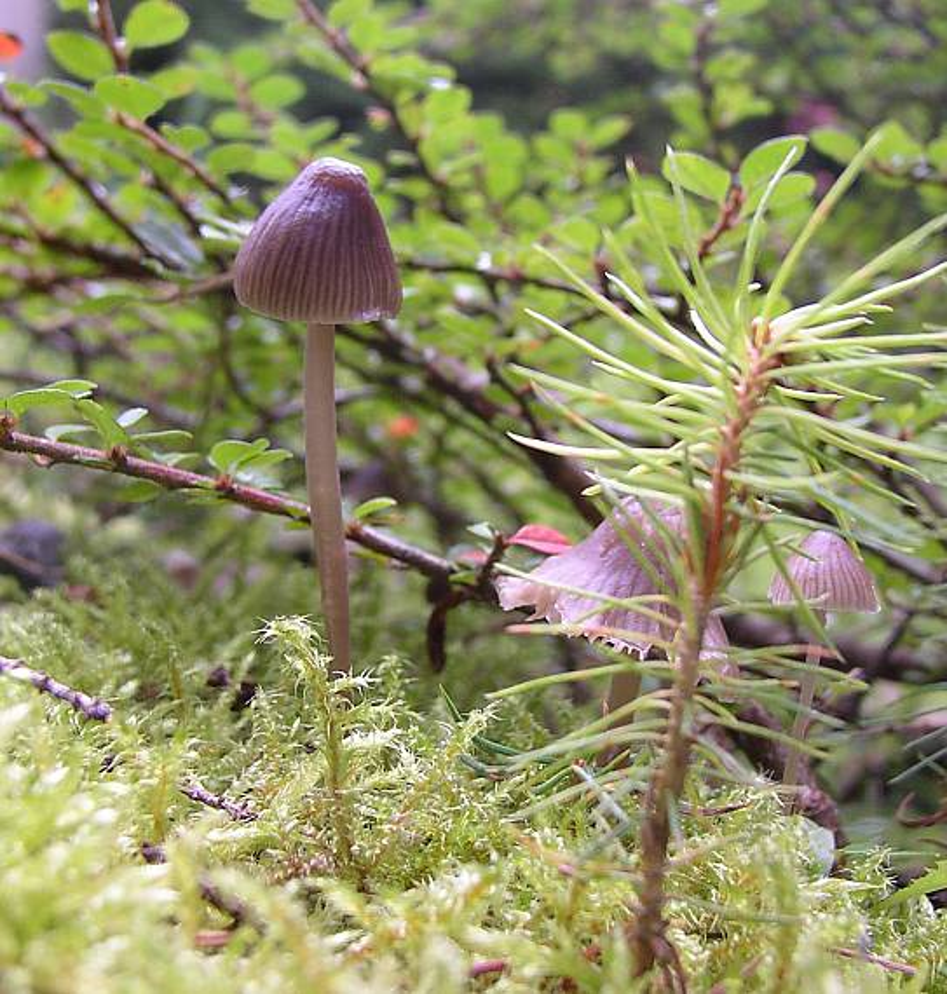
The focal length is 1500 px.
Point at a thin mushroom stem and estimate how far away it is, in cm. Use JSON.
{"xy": [325, 489], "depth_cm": 17.2}
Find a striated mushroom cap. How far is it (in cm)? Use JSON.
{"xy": [606, 581], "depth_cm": 15.2}
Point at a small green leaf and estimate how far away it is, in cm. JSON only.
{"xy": [129, 95], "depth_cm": 19.9}
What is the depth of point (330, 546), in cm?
17.5
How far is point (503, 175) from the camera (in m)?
0.244
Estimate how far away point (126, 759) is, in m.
0.151
